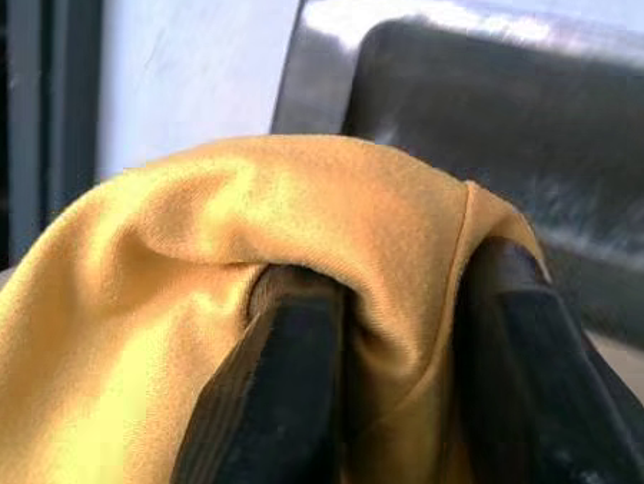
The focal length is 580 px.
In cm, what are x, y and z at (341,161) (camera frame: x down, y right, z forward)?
(-1.2, 0.3, 8.3)

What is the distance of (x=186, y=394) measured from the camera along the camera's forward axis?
0.09m

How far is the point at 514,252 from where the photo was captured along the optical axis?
7.8 cm

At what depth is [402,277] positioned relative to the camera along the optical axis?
7.3cm

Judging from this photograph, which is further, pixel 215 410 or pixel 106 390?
pixel 106 390

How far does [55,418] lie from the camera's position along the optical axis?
9.4 cm

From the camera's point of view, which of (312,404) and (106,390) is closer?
(312,404)

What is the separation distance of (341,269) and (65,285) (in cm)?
5.0

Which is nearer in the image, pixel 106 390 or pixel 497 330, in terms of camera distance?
pixel 497 330

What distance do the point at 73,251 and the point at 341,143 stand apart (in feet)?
0.15

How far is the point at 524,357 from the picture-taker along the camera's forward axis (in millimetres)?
62

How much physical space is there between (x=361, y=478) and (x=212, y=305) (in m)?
0.03

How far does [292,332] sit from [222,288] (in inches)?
1.03

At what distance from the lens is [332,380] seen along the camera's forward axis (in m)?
0.06

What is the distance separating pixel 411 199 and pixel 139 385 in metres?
0.05

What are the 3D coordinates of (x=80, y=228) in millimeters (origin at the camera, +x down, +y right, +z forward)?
(-2, -39, 97)

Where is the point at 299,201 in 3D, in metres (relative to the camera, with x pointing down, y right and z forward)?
(-0.006, -0.003, 0.080)

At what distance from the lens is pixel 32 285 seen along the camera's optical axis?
95mm

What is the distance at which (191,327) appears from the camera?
0.294ft

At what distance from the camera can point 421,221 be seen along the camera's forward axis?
77 mm
